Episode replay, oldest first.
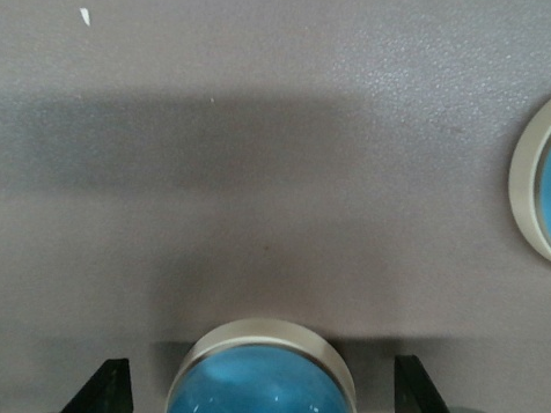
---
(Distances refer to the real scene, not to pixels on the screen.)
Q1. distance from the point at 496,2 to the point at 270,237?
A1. 9.7 centimetres

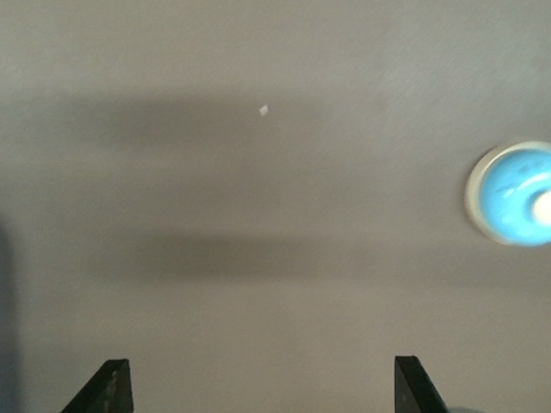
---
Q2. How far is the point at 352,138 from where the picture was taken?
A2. 27.9 centimetres

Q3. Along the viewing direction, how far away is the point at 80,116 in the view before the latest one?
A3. 14.3 centimetres

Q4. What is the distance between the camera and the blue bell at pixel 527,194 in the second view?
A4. 24.6 centimetres

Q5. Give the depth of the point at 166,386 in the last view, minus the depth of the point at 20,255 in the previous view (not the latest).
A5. 17.3 centimetres

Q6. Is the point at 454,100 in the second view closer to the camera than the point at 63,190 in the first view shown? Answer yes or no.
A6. No

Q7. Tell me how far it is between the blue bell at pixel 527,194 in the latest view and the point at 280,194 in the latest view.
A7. 14.5 centimetres

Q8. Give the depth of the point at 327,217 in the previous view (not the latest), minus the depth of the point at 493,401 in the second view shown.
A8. -17.3 centimetres

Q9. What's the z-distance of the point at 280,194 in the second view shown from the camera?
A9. 28.9 centimetres

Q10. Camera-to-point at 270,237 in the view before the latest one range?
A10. 14.5 centimetres

